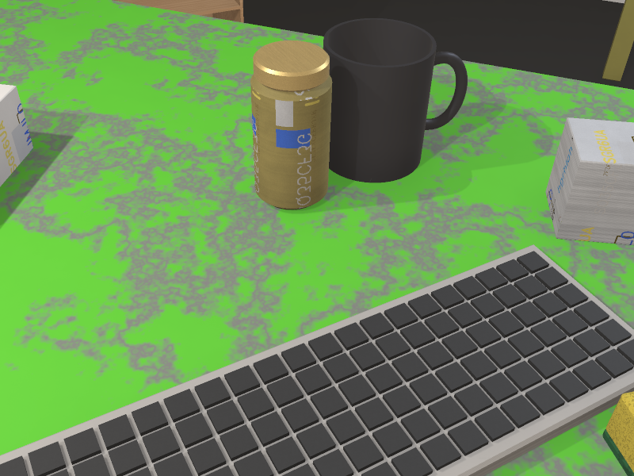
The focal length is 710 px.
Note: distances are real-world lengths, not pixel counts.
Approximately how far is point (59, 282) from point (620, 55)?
7.916 feet

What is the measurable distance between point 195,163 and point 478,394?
0.33 meters

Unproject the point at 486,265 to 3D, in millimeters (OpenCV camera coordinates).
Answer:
(121, 20, 509)

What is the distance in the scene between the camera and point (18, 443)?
0.41 metres

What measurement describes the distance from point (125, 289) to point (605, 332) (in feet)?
1.06

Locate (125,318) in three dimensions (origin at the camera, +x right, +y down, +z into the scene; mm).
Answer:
(-130, 54, 480)

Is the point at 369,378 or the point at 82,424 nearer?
the point at 82,424

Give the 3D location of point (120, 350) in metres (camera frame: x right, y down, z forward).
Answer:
(-0.127, 0.073, 0.459)

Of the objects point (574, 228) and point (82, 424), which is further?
point (574, 228)

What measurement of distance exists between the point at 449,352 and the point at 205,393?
6.02 inches

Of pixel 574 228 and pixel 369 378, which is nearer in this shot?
pixel 369 378

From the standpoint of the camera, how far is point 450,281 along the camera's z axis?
49.5 cm

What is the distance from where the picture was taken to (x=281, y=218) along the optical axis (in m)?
0.57

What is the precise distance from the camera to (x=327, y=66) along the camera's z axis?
1.672 ft

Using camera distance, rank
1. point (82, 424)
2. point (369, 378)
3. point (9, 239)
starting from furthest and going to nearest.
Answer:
point (9, 239) > point (369, 378) > point (82, 424)

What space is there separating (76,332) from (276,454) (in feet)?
0.56

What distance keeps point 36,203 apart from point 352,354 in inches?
11.83

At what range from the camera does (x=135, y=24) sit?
0.84 metres

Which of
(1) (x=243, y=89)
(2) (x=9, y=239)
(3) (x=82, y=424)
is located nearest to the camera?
(3) (x=82, y=424)

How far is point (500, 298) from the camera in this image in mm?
479

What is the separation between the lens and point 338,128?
586mm

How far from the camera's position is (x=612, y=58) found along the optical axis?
2.48 metres

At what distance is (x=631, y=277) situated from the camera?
523mm
